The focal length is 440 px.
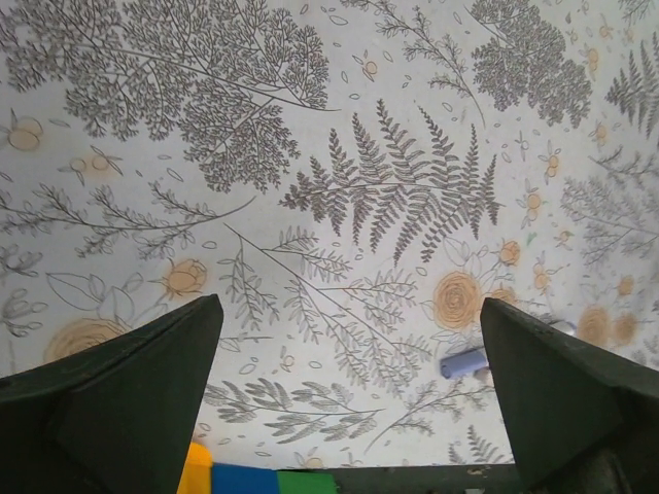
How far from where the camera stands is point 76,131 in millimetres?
210

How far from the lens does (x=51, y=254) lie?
0.682ft

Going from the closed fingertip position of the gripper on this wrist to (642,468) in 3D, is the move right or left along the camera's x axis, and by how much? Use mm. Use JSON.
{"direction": "right", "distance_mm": 41}

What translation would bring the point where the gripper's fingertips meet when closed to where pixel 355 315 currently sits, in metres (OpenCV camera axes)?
(0.009, 0.021, 0.119)

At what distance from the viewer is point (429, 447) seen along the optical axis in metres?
0.292

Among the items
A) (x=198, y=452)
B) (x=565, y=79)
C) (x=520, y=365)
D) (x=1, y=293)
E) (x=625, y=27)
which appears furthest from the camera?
(x=625, y=27)

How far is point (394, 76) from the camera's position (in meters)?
0.271

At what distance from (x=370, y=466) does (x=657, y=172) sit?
13.84 inches

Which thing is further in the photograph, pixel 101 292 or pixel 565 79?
pixel 565 79

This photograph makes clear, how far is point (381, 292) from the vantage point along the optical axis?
0.273 metres

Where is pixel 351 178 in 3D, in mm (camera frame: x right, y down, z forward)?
(14, -40, 263)

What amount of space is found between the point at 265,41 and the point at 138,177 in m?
0.098

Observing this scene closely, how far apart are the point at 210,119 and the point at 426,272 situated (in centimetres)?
15.8

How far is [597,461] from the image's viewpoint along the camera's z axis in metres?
0.076

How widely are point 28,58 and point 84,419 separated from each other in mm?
191

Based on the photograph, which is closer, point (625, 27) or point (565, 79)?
point (565, 79)

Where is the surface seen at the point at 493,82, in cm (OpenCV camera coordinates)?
(11.4, -11.4, 30.1)

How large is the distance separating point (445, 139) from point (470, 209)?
1.97 inches

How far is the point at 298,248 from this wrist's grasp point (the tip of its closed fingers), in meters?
0.108

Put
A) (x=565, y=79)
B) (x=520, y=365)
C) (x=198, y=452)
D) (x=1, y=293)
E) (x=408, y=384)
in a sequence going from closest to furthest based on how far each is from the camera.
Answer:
(x=520, y=365), (x=1, y=293), (x=198, y=452), (x=408, y=384), (x=565, y=79)

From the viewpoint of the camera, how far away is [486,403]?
310mm

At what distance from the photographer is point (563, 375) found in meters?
0.089

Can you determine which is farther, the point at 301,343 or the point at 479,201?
the point at 479,201

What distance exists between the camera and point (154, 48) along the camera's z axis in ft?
0.724

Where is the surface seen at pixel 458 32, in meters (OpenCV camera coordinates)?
(0.086, -0.142, 0.288)

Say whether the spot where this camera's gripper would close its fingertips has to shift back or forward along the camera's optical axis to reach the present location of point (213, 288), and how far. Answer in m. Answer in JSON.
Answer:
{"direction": "forward", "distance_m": 0.087}

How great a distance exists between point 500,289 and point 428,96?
0.144 metres
